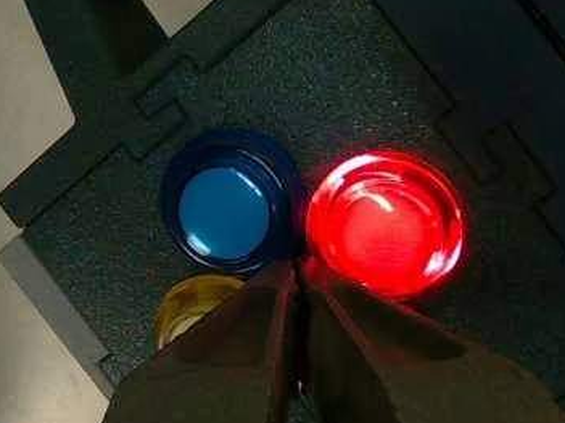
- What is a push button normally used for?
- Pressing to trigger or switch something
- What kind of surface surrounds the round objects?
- They are on a dark, speckled surface with interlocking, puzzle-like edges.
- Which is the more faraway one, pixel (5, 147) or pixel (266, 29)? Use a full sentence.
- Between pixel (5, 147) and pixel (266, 29), the more distant from the lens is pixel (5, 147).
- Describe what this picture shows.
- Seen from above a gripper's dark fingers, a glowing red round button sits beside a blue one, with a partly hidden yellow-rimmed round object nearby, all on a dark surface.
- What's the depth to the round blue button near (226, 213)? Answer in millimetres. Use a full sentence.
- In this image, the depth of the round blue button near (226, 213) is roughly 142 mm.
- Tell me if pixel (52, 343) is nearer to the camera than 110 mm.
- No.
